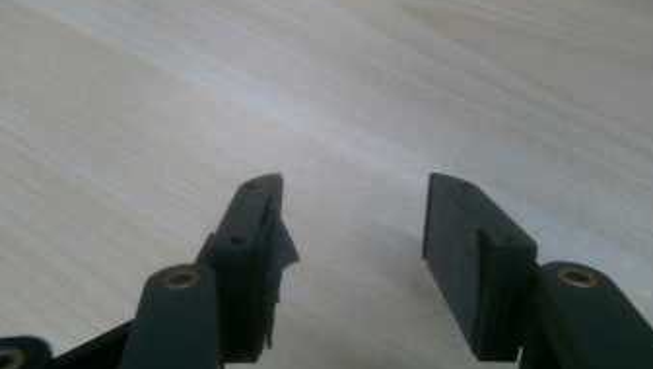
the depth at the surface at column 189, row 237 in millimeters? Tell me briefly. It's about 140 mm away.
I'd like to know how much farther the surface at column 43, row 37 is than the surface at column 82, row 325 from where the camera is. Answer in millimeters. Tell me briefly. That's about 40 mm.
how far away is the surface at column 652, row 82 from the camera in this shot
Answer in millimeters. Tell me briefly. Roughly 137 mm from the viewpoint.
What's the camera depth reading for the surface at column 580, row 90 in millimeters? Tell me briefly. Around 140 mm.
